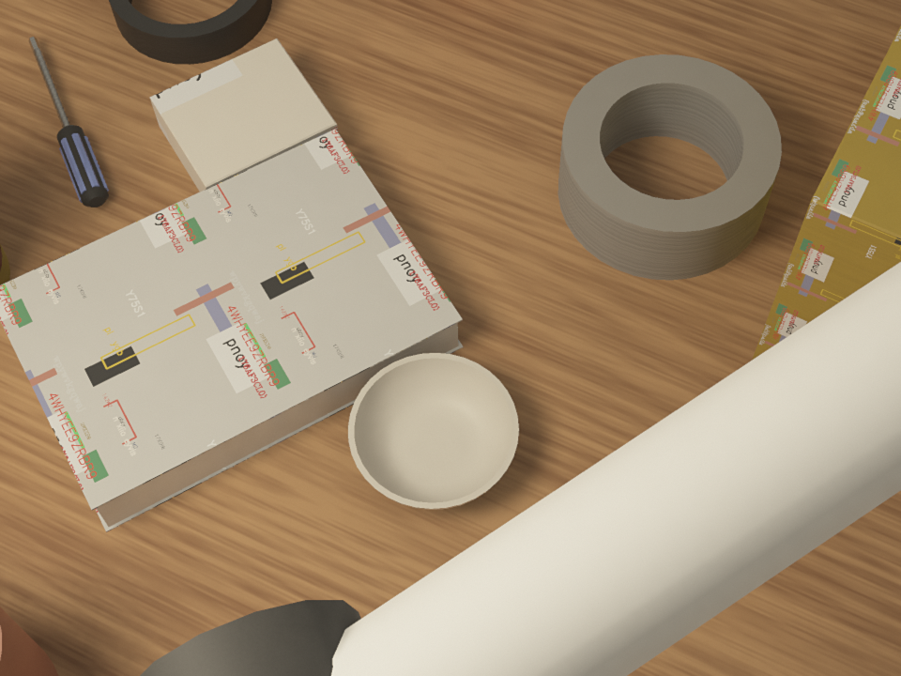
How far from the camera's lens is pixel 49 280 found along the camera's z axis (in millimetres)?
726

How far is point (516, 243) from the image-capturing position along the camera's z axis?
0.77m

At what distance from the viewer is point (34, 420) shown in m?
0.72

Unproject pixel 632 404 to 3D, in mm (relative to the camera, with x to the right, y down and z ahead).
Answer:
(93, 34, 720)

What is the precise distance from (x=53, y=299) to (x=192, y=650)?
0.42 meters

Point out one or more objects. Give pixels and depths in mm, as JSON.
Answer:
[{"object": "box", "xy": [240, 115], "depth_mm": 776}, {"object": "bowl", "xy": [433, 431], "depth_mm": 710}]

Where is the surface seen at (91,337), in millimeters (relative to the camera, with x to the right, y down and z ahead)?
(-182, 0, 709)

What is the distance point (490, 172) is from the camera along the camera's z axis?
790 millimetres

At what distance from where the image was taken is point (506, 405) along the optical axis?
69.5 cm

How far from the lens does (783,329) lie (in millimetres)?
649

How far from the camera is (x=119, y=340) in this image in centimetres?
70.8

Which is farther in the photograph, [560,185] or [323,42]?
[323,42]

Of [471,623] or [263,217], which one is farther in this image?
[263,217]

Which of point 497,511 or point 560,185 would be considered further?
point 560,185

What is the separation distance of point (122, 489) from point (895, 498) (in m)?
0.38

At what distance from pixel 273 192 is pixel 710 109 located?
242 mm

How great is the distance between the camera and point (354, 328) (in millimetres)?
709

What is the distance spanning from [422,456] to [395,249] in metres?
0.11
